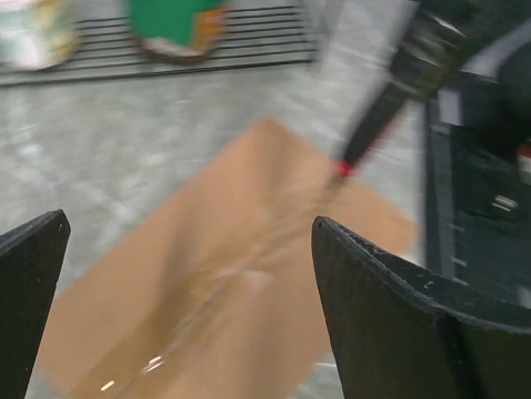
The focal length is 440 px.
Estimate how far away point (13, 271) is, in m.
0.110
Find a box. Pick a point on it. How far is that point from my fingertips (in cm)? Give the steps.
Where the fingertips would meet: at (186, 225), depth ≈ 14.9 cm
Box: at (189, 335), depth ≈ 29.8 cm
Ahead = object depth - fingertip depth = 29.8 - 14.9 = 14.9 cm
Right of the fingertips ≈ -0.4 cm
Down from the fingertips ≈ 9.3 cm
Straight-line distance = √(ahead² + right² + down²) = √(14.9² + (-0.4)² + 9.3²) = 17.6 cm
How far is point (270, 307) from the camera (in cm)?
30.9
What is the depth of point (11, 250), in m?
0.108
